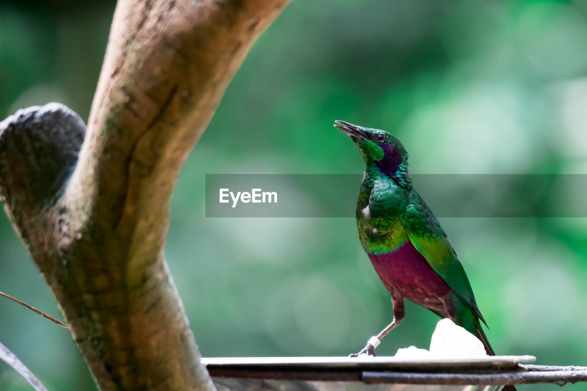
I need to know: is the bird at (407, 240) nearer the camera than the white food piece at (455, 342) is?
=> No.
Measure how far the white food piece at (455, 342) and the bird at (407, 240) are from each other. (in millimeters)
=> The distance is about 100 millimeters.
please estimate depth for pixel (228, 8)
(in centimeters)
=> It's about 31.9 centimeters away.
